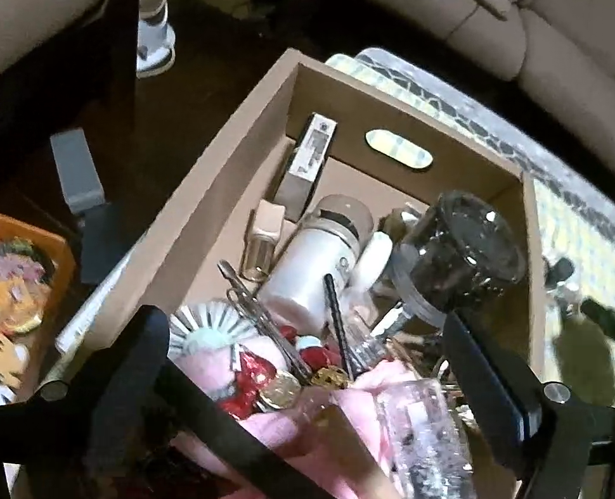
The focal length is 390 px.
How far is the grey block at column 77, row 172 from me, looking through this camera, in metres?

Its depth is about 0.644 metres.

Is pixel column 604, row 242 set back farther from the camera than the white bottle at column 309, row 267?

Yes.

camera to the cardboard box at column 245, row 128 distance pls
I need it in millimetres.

The cardboard box at column 245, row 128 sits about 223 millimetres away.

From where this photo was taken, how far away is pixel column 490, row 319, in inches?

Depth: 10.4 inches.

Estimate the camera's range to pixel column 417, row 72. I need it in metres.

It's roughly 0.498 metres from the lens.

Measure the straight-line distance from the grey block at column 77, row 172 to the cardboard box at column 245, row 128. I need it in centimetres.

That's roughly 58.5 centimetres.

